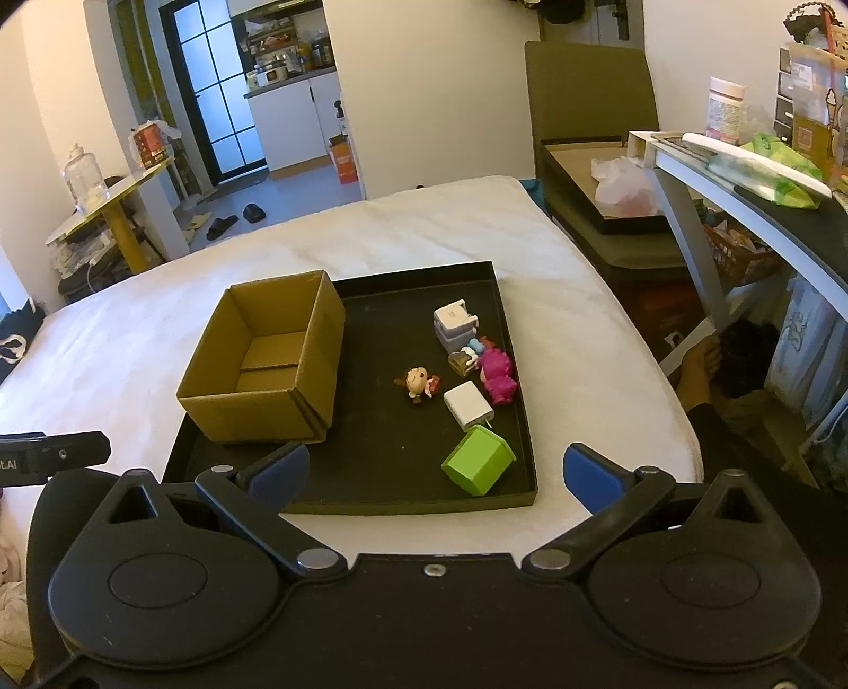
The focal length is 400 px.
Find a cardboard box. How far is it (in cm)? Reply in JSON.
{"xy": [260, 374], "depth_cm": 48.9}
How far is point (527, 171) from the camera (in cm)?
176.8
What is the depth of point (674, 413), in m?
0.373
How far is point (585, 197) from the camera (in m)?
0.688
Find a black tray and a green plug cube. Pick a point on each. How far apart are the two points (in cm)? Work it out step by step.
Black tray: pixel (378, 462), depth: about 39.3 cm
Green plug cube: pixel (484, 455), depth: about 34.0 cm
Gap across the image: about 10.4 cm
Depth gap = 39.3 - 34.0 = 5.3 cm
Distance = sqrt(gap across the image^2 + depth gap^2) = sqrt(10.4^2 + 5.3^2) = 11.7 cm
